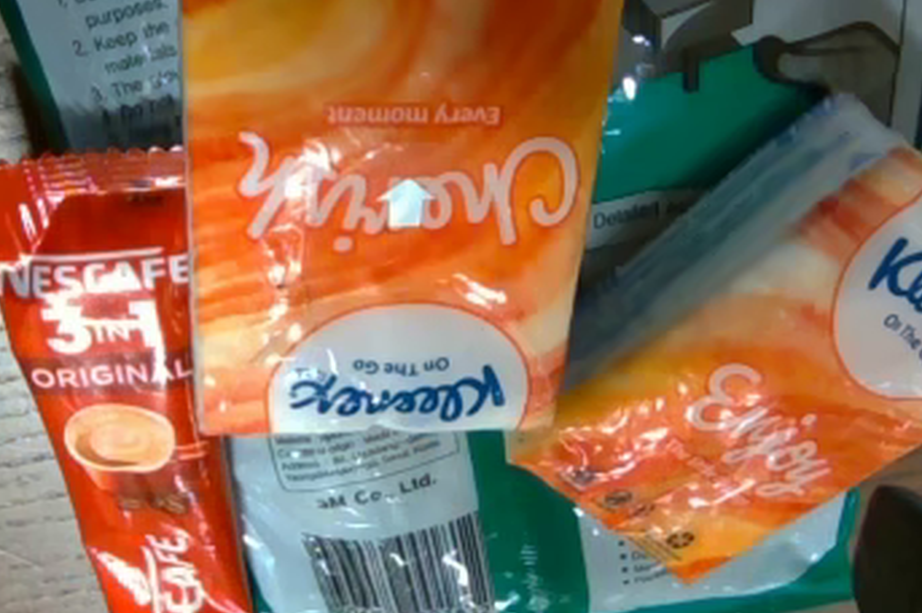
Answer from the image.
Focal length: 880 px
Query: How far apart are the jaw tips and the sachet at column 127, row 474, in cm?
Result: 7.2 cm
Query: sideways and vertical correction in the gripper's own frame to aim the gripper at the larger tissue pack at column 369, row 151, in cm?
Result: 0.4 cm left, 3.9 cm up
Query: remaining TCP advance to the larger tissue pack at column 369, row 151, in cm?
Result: 2.6 cm
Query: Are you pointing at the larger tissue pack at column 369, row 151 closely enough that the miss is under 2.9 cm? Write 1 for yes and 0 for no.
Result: 0
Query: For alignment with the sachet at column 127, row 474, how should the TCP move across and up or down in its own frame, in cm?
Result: 4.7 cm left, 2.6 cm down
